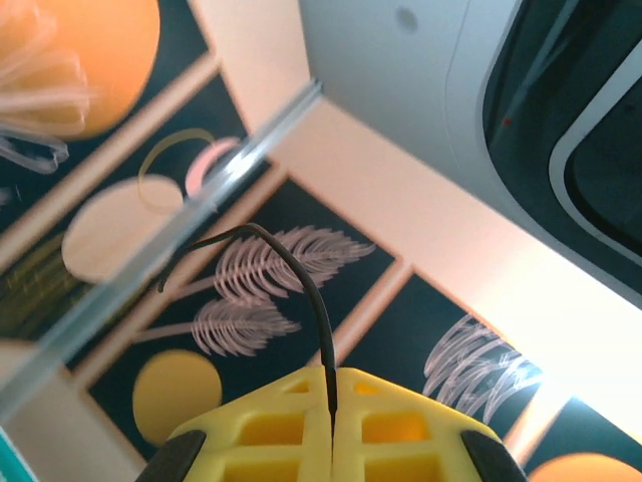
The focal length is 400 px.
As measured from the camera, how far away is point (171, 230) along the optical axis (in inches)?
33.66

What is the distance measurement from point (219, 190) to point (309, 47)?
36.4 centimetres

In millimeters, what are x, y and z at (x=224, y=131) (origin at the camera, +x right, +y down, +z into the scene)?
(-194, -230, 812)

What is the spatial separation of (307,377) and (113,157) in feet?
2.20

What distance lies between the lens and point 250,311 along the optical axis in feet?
2.66

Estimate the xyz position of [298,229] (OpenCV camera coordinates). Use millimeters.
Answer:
(-44, -30, 855)

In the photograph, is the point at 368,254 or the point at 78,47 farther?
the point at 368,254

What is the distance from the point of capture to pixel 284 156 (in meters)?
0.91

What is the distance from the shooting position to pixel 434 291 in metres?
0.79

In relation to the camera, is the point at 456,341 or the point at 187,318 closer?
the point at 456,341

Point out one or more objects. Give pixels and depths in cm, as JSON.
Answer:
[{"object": "wall panels", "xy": [271, 281], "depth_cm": 82.6}]

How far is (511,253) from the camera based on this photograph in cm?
79.6

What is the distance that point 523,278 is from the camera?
77.8cm

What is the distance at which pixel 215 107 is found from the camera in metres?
0.75

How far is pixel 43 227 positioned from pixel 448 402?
2.464 ft

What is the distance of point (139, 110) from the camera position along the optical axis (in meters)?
0.63

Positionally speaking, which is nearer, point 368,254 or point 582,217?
point 368,254

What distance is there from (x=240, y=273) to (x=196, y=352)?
7.13 inches
